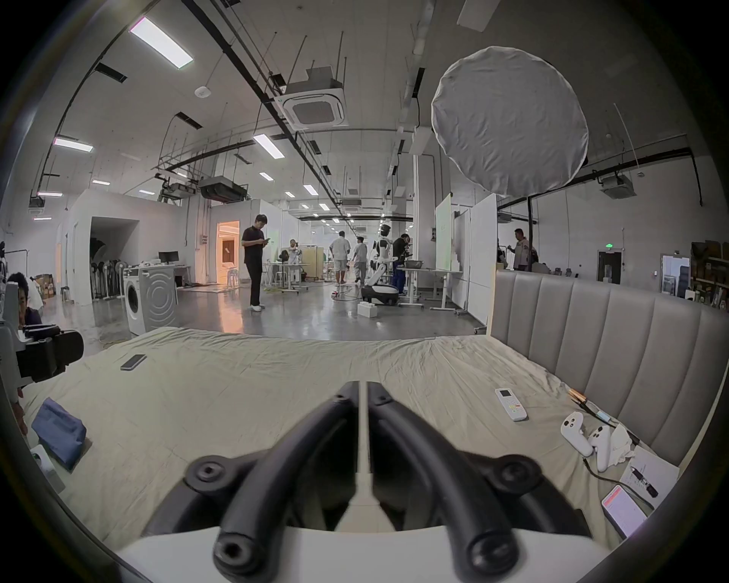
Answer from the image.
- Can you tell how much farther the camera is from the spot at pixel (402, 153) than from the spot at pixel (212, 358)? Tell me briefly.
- 5.36 m behind.
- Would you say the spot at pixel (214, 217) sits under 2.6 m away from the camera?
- No
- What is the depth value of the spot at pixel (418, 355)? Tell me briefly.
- About 0.83 m from the camera.
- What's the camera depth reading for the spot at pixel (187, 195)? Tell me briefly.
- Approximately 5.30 m.
